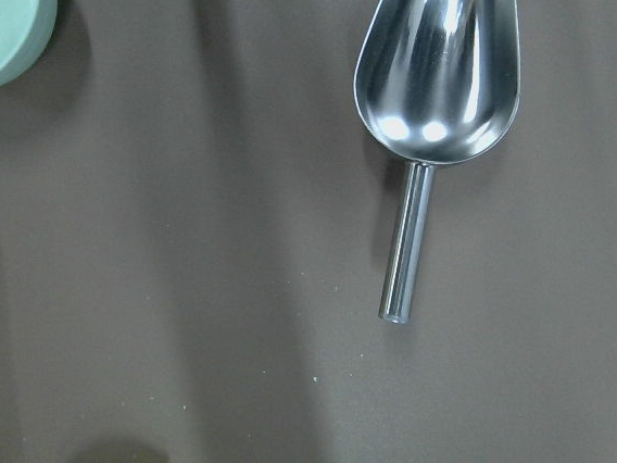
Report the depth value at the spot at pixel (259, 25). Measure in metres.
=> The depth is 0.339 metres.
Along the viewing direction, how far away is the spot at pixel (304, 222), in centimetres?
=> Around 34.7 centimetres.
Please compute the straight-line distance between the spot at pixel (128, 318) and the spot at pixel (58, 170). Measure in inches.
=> My estimate is 4.6 inches.
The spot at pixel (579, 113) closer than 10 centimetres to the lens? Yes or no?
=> No.
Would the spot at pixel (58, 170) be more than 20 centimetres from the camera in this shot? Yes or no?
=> Yes.
